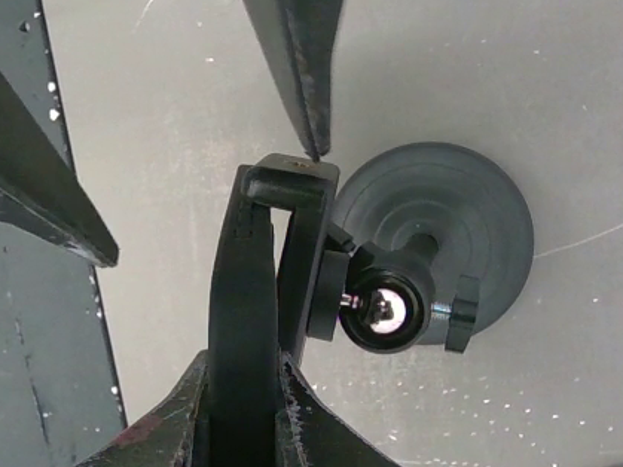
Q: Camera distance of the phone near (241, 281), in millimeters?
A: about 107mm
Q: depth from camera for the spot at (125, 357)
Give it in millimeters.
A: about 378mm
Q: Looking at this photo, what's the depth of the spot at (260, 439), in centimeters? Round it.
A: about 10cm
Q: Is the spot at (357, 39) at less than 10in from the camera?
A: no
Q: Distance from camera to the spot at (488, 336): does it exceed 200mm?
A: yes
